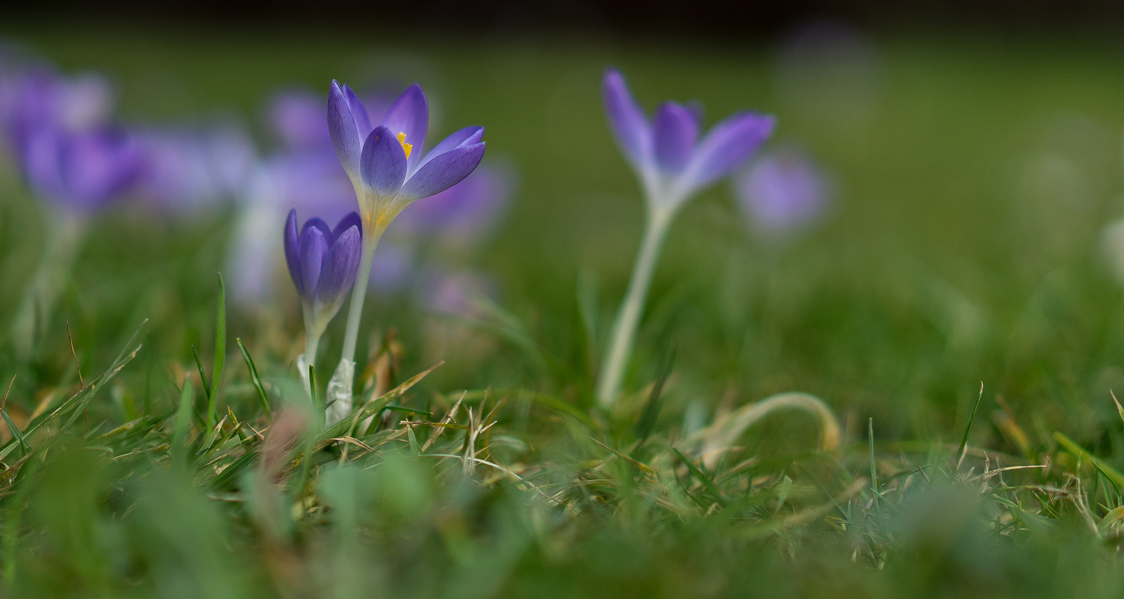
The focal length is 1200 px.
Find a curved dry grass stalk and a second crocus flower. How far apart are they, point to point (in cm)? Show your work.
Curved dry grass stalk: pixel (759, 411), depth ≈ 36.6 cm
Second crocus flower: pixel (664, 190), depth ≈ 39.7 cm
Gap in the image plane ≈ 7.5 cm
Depth gap = 39.7 - 36.6 = 3.1 cm
Straight-line distance = √(gap in the image plane² + depth gap²) = √(7.5² + 3.1²) = 8.1 cm
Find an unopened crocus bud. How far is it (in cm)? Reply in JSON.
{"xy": [323, 264], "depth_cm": 31.6}
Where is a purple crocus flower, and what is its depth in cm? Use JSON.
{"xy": [387, 189], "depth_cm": 31.5}
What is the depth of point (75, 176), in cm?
41.8
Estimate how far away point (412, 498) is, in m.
0.283
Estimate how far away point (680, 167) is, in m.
0.389
